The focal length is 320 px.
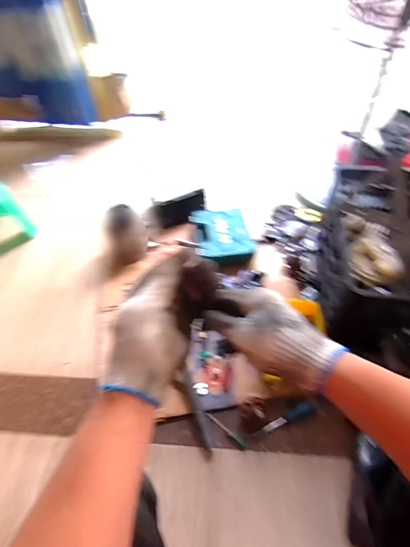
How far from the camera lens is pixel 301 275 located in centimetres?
108.3

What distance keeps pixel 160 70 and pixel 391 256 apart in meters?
1.544

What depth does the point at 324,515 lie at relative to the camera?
27.01 inches

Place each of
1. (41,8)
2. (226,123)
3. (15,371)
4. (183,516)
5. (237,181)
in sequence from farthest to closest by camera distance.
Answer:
(237,181), (226,123), (41,8), (15,371), (183,516)

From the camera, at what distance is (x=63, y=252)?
1.264 meters

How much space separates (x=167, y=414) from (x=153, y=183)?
1.658 meters

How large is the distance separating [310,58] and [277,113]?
0.988ft

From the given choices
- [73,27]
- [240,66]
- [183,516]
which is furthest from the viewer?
[240,66]

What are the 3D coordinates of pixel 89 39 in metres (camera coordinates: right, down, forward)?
(-0.574, -1.161, 1.564)

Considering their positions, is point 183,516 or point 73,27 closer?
point 183,516

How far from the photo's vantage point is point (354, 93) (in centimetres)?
131.4

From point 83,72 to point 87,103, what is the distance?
0.140 m

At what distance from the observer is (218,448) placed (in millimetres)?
768

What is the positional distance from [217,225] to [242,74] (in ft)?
3.102

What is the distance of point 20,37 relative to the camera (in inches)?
52.75

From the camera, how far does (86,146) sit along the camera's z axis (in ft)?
6.791

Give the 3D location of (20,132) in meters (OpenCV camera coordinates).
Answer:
(-1.200, -0.917, 2.049)

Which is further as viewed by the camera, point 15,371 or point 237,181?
point 237,181

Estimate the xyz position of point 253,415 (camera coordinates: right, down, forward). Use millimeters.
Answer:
(122, 354, 789)

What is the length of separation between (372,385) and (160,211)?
1053 millimetres

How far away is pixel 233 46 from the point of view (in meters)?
1.537

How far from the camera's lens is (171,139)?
193.2cm

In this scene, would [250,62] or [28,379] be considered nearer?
[28,379]
